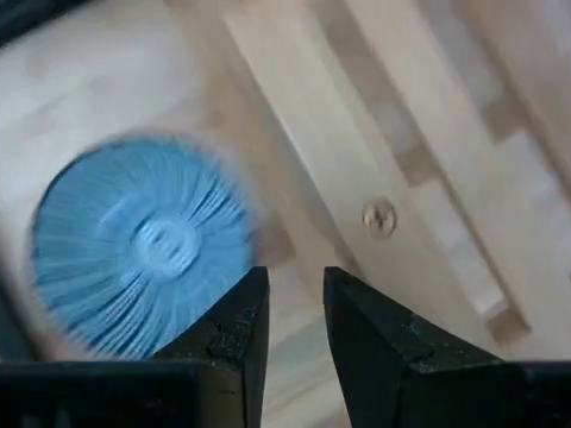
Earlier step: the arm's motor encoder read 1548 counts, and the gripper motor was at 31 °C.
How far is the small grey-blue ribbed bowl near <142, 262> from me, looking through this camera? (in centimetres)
25.0
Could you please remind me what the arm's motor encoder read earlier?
The arm's motor encoder read 1548 counts.
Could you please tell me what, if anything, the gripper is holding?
Nothing; it's empty
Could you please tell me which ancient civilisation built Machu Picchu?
The Inca
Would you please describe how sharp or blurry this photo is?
Quite blurry overall
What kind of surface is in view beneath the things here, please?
A light, wood-look surface
